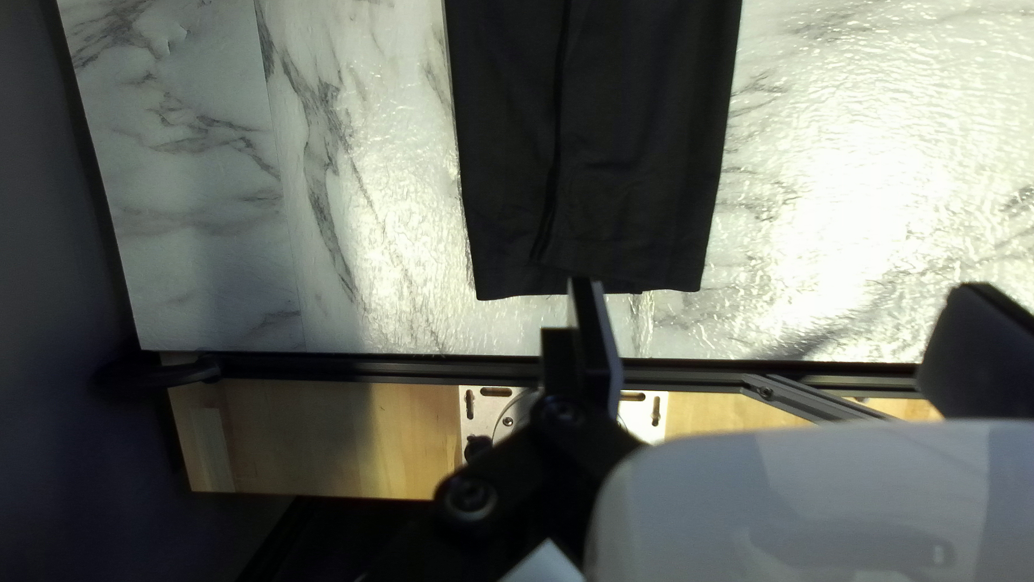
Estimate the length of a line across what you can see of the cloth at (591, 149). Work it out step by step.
Actual size: about 19.9 cm
Endpoints: (458, 149), (721, 149)
Size in the image = 721 - 458 = 263 px
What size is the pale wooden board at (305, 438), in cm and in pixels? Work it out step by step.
Actual size: about 28.0 cm
Endpoints: (179, 434), (457, 443)
Size in the image = sqrt((457 - 179)^2 + (443 - 434)^2) = 278 px
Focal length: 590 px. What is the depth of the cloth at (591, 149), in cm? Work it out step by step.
Distance from the camera = focal length * actual size / size in the image = 590 * 19.9 / 263 = 44.6 cm
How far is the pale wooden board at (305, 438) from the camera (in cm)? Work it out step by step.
Distance from the camera = focal length * actual size / size in the image = 590 * 28.0 / 278 = 59.4 cm
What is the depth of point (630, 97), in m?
0.436
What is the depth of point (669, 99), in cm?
43.5
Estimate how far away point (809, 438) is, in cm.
8.2
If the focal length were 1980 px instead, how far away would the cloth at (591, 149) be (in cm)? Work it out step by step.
Distance from the camera = focal length * actual size / size in the image = 1980 * 19.9 / 263 = 149.8 cm
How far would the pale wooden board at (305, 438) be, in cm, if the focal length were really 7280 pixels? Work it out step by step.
Distance from the camera = focal length * actual size / size in the image = 7280 * 28.0 / 278 = 733.2 cm
